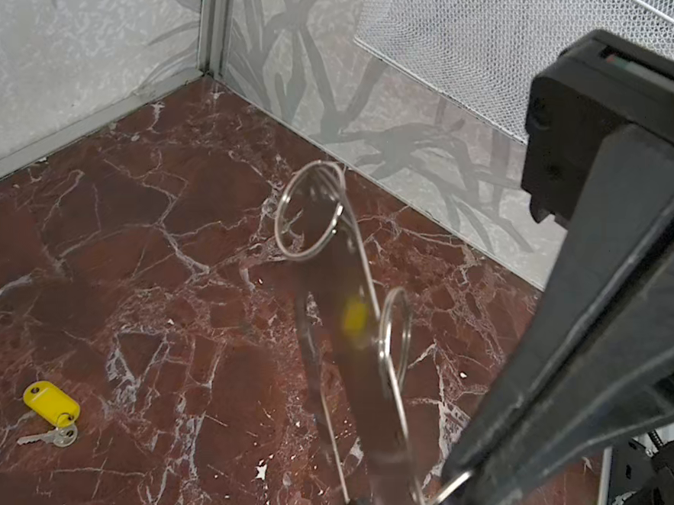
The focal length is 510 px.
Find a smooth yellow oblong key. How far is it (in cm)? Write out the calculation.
Position in the image: (46, 397)
Edge pixels: (29, 386), (74, 420)
Size in the image = √((74 - 29)² + (420 - 386)²) = 56 px
Actual size ≈ 4.9 cm
Distance = focal length · actual size / size in the image = 510 · 4.9 / 56 = 44.6 cm
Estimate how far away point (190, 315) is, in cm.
52.2
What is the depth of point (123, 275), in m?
0.53
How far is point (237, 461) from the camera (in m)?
0.45
